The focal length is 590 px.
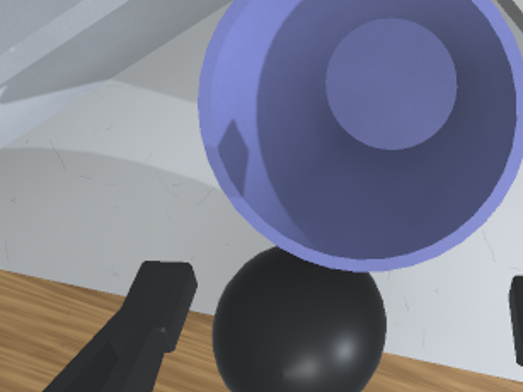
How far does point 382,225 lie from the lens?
6.03 inches

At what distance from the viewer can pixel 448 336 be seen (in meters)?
0.223

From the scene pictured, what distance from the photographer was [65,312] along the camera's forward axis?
0.269m

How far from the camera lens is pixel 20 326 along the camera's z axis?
0.276 m
